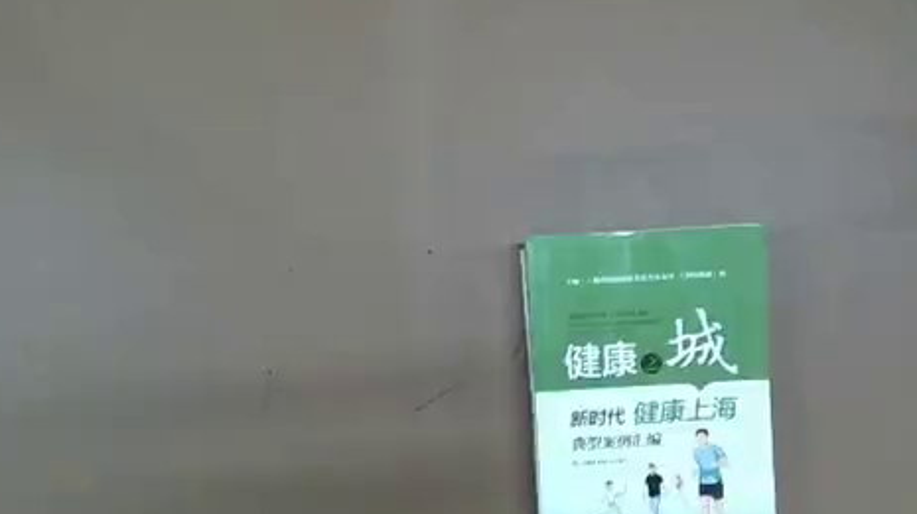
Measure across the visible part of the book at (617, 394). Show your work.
Real size ≈ 17.3 cm
Edge pixels: (534, 398), (770, 388)
Apparent size = √((770 − 534)² + (398 − 388)²) = 236 px
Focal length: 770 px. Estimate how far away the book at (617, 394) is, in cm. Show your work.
Distance = focal length × real size ÷ apparent size = 770 × 17.3 ÷ 236 = 56.4 cm
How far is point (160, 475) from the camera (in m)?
0.591
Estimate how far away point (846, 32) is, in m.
0.593
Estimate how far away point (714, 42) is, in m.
0.591
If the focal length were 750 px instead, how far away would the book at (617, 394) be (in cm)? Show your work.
Distance = focal length × real size ÷ apparent size = 750 × 17.3 ÷ 236 = 55.0 cm
